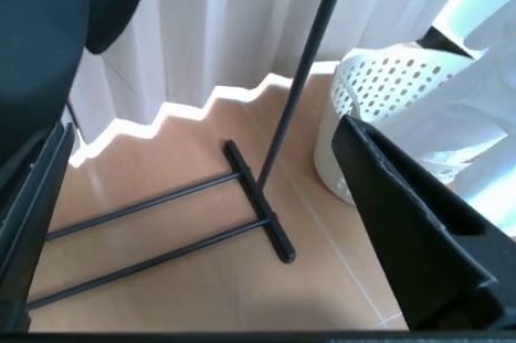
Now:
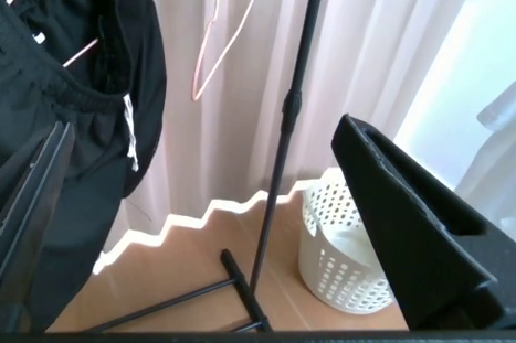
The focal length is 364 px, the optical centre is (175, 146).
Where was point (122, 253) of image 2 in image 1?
[107, 145]
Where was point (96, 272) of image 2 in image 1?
[76, 165]
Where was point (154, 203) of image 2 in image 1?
[145, 88]
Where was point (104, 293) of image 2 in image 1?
[84, 190]
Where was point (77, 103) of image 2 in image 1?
out of view
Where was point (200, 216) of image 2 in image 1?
[201, 106]
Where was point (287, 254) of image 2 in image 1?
[301, 147]
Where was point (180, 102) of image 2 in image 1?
out of view
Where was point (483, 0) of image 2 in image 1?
out of view
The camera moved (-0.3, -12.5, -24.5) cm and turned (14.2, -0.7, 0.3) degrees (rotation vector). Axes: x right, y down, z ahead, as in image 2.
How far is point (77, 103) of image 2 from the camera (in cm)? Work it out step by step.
Match in image 1: out of view, so can't triangulate
Depth by eye ≈ 46.7 cm
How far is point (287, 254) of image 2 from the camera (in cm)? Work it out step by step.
Match in image 1: (301, 147)
Lens distortion: small
Without the rotation = (301, 147) rotated by (-14.2, 0.7, -0.3) degrees = (310, 239)
Disparity in x = 310 - 287 = 23 px
Pixels from centre = 310 - 175 = 135 px
Depth = (focal length × move right - pixels from centre × move ahead) / disparity = (364 × (-0.3) - 135 × (-24.5)) / 23 = (-109.2 - (-3307.5)) / 23 = 3198.3 / 23 = 139.1 cm
